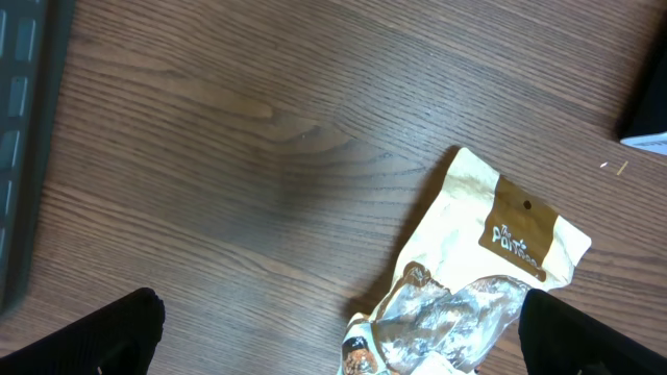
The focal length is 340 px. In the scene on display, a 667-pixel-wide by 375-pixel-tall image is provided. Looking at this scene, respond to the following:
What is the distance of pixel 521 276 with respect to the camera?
0.270 meters

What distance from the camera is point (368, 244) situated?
0.297 meters

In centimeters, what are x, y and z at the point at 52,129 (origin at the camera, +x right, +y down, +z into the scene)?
(-23.2, -4.8, 27.5)

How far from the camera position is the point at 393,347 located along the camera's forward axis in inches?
11.41

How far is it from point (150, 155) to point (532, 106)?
1.037 feet

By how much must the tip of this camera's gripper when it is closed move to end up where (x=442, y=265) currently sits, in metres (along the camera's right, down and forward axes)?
(0.084, 0.026, 0.166)

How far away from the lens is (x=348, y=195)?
287 millimetres

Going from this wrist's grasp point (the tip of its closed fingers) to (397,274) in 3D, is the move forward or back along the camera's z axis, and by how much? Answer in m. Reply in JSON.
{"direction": "forward", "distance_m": 0.179}

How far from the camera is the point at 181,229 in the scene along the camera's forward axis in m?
0.293

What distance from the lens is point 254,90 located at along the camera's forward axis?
270mm

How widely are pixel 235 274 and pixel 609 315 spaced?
0.348 m

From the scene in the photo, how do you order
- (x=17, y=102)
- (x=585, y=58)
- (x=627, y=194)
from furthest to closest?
(x=627, y=194) > (x=585, y=58) > (x=17, y=102)

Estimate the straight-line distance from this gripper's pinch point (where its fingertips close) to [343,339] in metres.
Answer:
0.245

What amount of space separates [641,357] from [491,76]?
252 millimetres

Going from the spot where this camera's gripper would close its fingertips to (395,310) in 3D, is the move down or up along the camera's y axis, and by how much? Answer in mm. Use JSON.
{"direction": "down", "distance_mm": 69}

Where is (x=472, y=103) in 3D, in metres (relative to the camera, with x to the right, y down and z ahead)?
(0.111, -0.069, 0.273)

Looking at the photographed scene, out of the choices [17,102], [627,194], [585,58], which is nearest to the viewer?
[17,102]

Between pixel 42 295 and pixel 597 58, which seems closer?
pixel 597 58

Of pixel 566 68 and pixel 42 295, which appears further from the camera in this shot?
pixel 42 295

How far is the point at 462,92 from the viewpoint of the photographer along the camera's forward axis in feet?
0.889

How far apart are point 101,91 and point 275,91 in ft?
0.460

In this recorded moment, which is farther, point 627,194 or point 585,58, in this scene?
point 627,194

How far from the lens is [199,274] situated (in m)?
0.302

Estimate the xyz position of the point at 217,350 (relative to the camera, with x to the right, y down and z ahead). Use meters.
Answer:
(-0.112, 0.153, 0.318)

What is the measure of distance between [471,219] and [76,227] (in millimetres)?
334

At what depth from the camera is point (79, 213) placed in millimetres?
290

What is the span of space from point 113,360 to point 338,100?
22.9 cm
